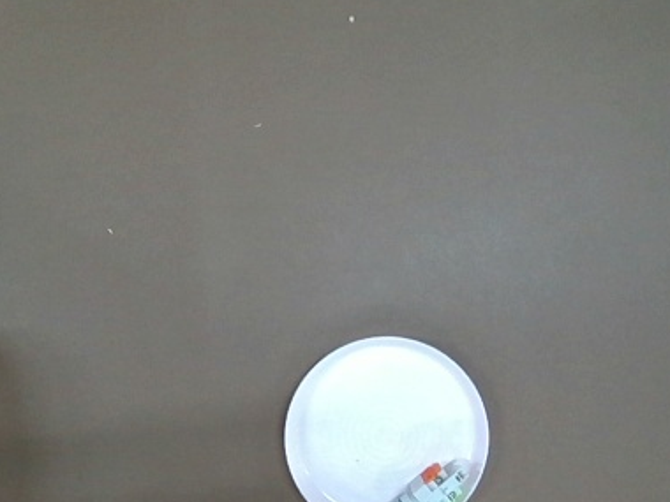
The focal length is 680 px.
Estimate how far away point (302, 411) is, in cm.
62.5
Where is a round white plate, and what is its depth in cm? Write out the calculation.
Pixel: (388, 407)
Opposite edges: (284, 437), (487, 437)
Apparent size = 487 − 284 = 203 px
Real size ≈ 18.4 cm
Depth = focal length × real size / apparent size = 680 × 18.4 / 203 = 61.6 cm
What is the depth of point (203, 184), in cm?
62.5
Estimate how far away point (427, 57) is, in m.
0.615
